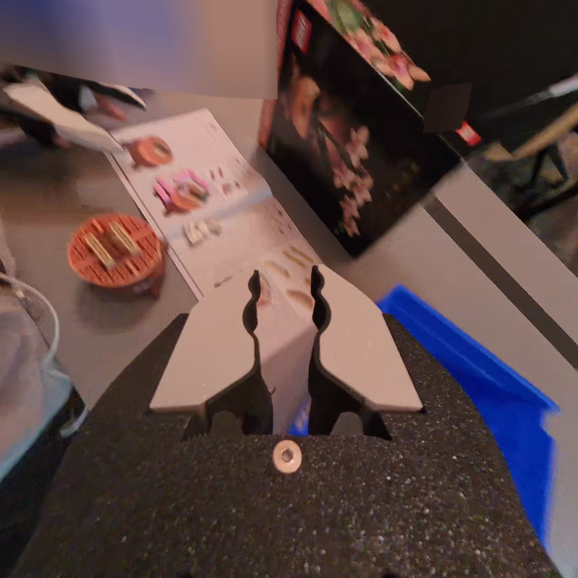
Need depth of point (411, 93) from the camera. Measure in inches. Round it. About 8 in from the camera.
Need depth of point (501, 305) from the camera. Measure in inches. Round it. About 16 in from the camera.
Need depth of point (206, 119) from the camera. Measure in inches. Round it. About 16 in from the camera.
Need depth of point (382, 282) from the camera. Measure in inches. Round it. About 15 in from the camera.
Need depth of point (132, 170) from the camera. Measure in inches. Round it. About 13 in from the camera.
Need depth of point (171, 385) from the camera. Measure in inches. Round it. About 3 in from the camera.
